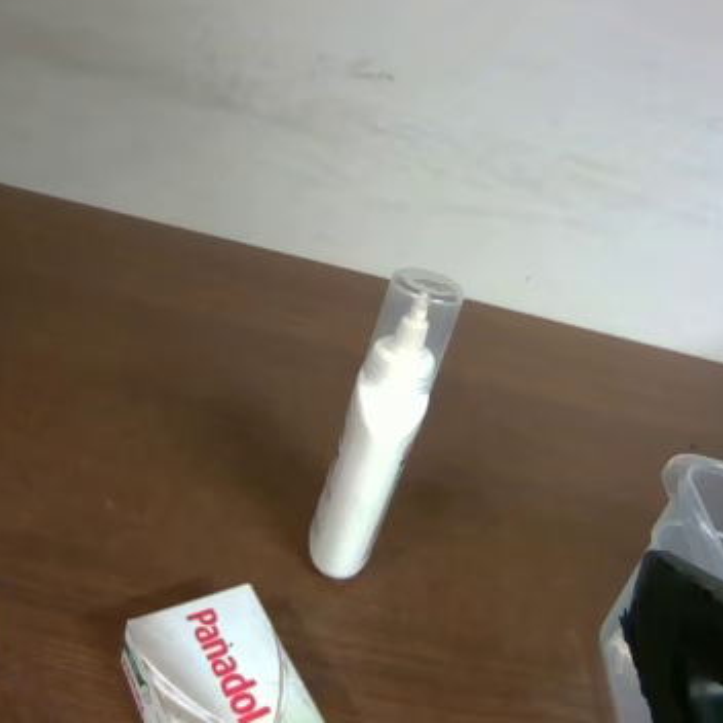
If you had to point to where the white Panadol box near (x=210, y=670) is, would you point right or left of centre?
left
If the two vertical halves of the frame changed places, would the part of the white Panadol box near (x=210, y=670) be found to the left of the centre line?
no
